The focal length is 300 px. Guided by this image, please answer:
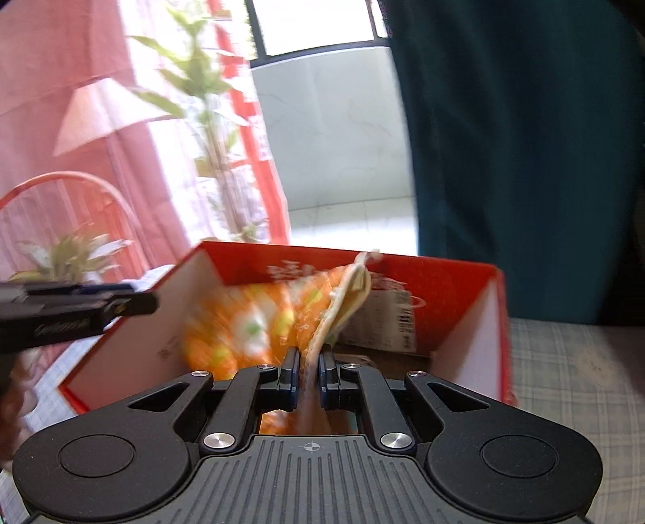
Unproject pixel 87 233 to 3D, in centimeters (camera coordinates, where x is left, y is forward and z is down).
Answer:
(42.3, 45.9, -9.2)

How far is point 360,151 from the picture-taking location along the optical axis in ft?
5.71

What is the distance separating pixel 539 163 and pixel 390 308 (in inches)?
8.49

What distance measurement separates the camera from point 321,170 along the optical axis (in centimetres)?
185.8

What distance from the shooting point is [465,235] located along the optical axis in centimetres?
31.1

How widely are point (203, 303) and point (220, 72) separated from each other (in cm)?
68.9

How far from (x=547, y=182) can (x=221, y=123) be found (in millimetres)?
750

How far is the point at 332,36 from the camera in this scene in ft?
4.62

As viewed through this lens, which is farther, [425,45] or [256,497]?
[425,45]

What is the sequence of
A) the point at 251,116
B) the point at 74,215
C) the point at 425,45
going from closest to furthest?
the point at 425,45
the point at 74,215
the point at 251,116

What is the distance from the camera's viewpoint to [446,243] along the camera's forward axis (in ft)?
1.07

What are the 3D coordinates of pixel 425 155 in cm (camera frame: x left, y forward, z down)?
(-12.1, 27.5, -13.0)

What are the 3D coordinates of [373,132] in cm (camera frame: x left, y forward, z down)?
(-40.2, 165.3, -91.2)

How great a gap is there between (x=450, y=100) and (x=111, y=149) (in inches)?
23.05

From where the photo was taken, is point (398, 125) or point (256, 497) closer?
point (256, 497)

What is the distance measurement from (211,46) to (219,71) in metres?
0.08

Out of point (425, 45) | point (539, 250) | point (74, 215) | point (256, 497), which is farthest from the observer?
point (74, 215)

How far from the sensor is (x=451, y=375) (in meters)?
0.21

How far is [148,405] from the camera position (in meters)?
0.07

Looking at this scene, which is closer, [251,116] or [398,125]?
[251,116]

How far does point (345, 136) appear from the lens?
1.70 metres

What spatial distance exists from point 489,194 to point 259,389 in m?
0.30

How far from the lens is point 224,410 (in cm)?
6.8
